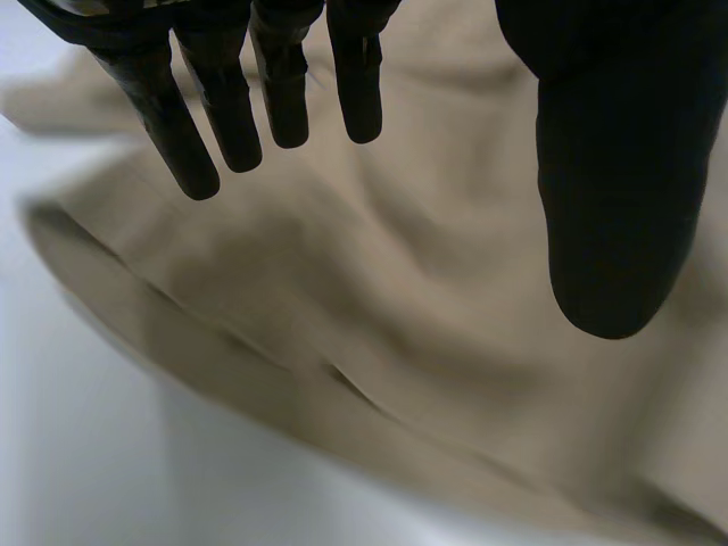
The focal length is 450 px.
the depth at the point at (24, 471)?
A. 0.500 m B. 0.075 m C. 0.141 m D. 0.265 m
D
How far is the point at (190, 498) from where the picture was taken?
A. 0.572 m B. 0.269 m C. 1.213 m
B
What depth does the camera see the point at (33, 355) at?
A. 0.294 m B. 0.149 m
A
